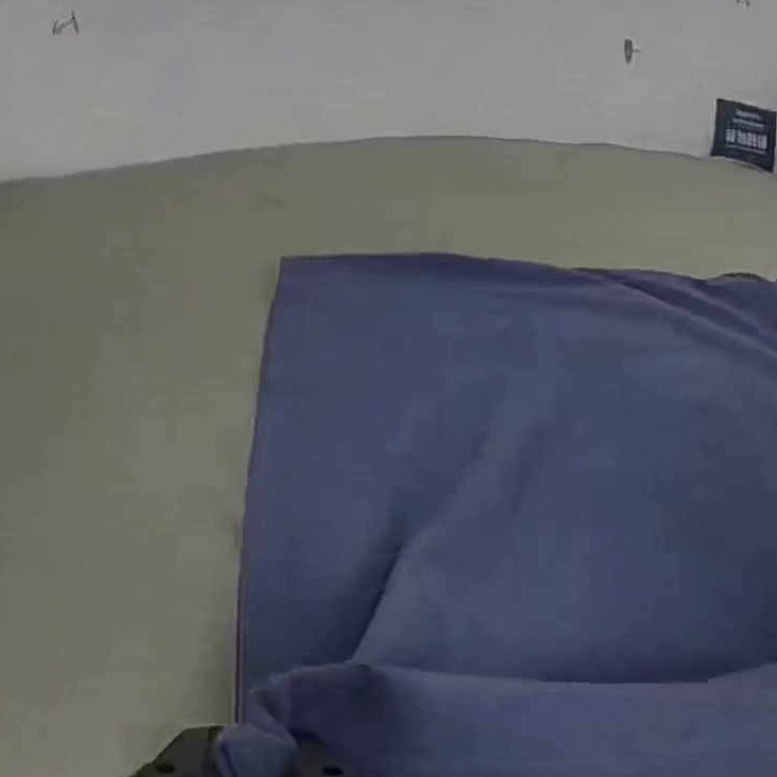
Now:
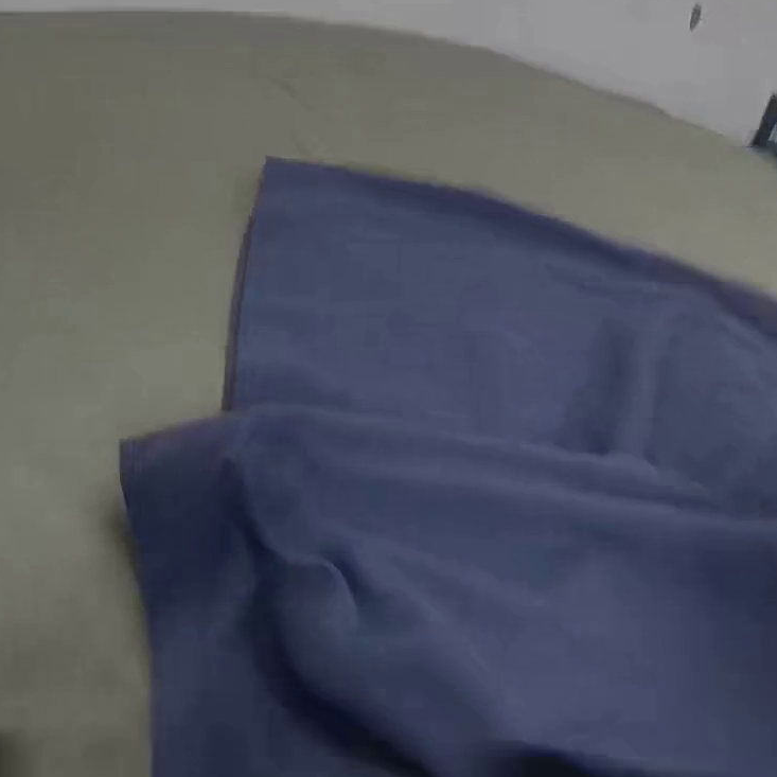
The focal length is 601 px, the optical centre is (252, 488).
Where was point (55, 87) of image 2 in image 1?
[111, 233]
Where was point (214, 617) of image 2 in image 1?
[291, 541]
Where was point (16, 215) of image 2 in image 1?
[111, 332]
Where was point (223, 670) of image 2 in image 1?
[301, 569]
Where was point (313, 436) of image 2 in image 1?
[340, 433]
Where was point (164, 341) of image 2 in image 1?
[235, 397]
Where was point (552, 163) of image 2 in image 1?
[512, 220]
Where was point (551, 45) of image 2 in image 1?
[512, 111]
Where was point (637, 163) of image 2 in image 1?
[591, 200]
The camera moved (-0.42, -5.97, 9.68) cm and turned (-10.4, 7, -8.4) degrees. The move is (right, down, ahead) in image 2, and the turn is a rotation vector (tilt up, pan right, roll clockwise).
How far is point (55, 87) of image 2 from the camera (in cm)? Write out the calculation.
Match in image 1: (111, 233)
Lens distortion: too large to triangulate
Depth ≈ 40.9 cm
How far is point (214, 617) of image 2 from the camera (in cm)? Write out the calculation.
Match in image 1: (291, 541)
Lens distortion: small
Corrected for the turn = (291, 541) rotated by (10.4, -7, 8.4) degrees = (217, 432)
Parallax in y = 432 - 617 = -185 px
Pixels from centre = 432 - 488 = -56 px
Depth = (focal length · move down - pixels from centre · move ahead) / parallax = (601 · (-5.97) - (-56) · 9.68) / (-185) = (-3587.97 - (-542.08)) / (-185) = -3045.89 / (-185) = 16.5 cm
